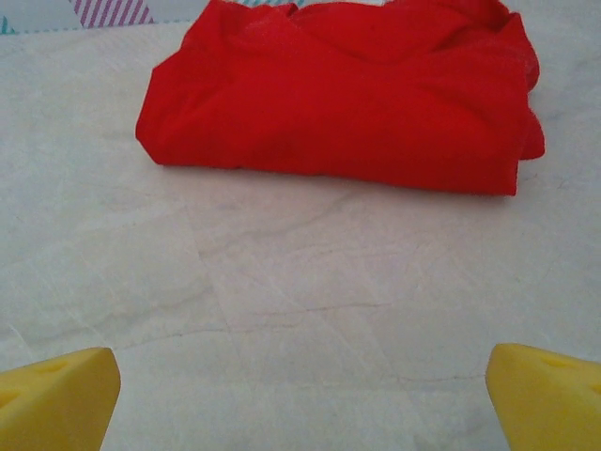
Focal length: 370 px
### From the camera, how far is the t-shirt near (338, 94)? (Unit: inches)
7.7

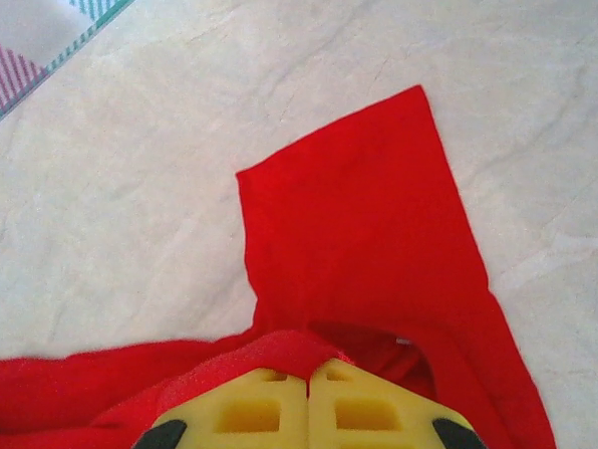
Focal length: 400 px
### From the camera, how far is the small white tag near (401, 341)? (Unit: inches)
10.1

